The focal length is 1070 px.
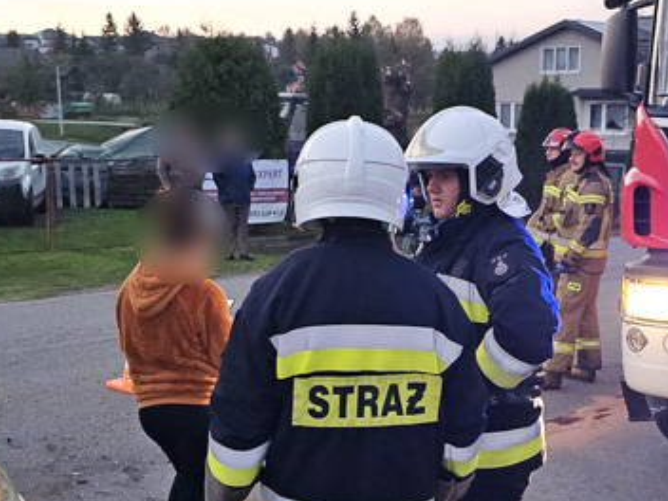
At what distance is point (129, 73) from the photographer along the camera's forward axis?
110ft

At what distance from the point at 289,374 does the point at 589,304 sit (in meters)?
5.95

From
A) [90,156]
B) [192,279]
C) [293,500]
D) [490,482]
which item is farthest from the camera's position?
[90,156]

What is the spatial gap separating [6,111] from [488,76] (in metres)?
24.5

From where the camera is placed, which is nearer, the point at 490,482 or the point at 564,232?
the point at 490,482

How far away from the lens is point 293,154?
19.1 m

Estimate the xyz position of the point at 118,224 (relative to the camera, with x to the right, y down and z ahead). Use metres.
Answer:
(-3.59, -0.40, 18.30)

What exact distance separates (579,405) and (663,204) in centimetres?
274

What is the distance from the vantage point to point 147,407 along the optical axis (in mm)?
4088

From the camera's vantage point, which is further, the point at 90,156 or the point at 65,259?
the point at 90,156

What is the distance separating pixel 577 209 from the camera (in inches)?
323

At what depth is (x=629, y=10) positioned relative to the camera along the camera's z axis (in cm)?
589

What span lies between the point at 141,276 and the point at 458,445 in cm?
164

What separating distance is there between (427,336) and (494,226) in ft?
2.72

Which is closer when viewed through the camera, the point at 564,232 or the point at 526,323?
the point at 526,323

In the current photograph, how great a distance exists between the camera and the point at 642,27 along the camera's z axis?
5.98 m

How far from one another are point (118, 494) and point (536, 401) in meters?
2.88

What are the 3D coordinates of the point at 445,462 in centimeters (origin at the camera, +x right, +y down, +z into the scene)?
(32, 60, 301)

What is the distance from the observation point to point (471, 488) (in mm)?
3351

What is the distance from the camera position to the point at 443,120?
3565 mm

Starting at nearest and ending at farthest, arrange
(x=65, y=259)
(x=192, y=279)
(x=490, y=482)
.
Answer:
(x=490, y=482) → (x=192, y=279) → (x=65, y=259)

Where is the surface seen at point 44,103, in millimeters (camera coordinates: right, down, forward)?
(-11660, -5880, 44879)

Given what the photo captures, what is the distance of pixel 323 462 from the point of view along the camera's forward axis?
8.85 ft
